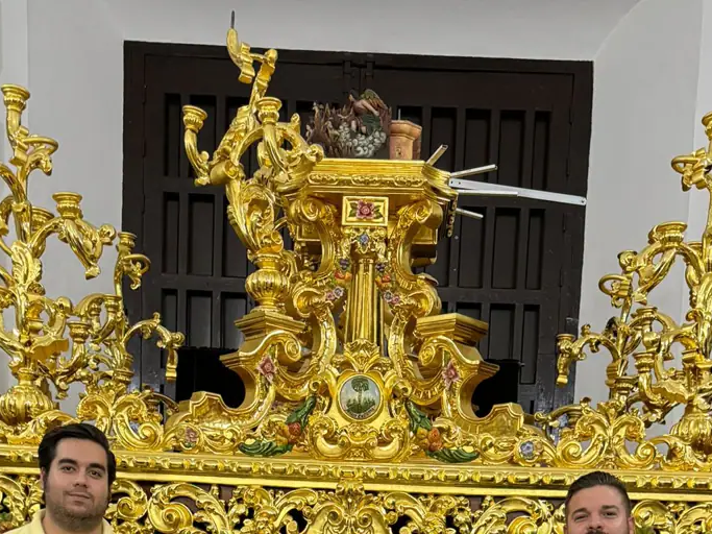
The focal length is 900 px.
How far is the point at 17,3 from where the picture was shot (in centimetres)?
387

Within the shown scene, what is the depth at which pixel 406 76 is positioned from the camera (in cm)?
451

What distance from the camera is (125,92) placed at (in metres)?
4.41

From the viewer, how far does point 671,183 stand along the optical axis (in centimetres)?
405

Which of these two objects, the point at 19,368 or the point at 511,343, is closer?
the point at 19,368

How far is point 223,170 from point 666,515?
4.88 ft

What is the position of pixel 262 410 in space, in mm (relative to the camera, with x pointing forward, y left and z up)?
(2332, 244, -373)

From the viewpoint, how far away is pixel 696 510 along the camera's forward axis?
88.4 inches

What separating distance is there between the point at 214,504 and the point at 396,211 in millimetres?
908

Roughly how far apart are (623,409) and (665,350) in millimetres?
254

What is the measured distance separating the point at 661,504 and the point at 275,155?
136cm

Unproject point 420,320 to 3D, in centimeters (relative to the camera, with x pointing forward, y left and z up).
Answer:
(246, -18, -15)

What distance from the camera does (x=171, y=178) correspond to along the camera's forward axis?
14.5ft

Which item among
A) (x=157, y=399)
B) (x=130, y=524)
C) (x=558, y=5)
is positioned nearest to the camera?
(x=130, y=524)

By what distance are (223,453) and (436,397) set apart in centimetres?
58

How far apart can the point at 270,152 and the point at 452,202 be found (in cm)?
56

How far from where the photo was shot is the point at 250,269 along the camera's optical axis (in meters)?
4.49

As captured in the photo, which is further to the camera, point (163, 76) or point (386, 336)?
point (163, 76)

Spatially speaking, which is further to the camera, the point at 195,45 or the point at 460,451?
the point at 195,45

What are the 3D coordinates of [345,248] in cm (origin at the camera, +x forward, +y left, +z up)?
(240, 3, 5)

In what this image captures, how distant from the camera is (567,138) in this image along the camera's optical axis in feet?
14.7

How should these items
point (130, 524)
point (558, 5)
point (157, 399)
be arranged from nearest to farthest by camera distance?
1. point (130, 524)
2. point (157, 399)
3. point (558, 5)

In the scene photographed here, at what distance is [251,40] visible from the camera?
450 centimetres
